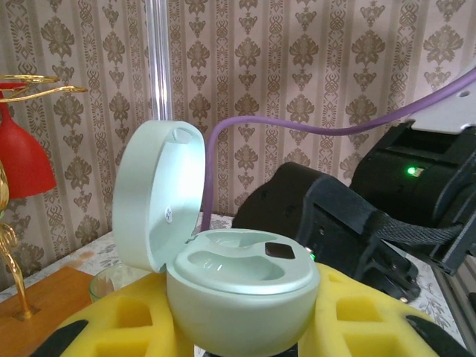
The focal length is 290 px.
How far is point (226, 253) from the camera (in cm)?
7.5
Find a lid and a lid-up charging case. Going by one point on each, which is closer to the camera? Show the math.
Lid: pixel (175, 156), depth ~ 8.5 cm
Lid-up charging case: pixel (247, 284), depth ~ 5.9 cm
Depths: 5.9 < 8.5
Closer to the camera: lid-up charging case
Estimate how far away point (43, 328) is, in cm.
39.4
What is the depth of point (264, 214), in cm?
16.1
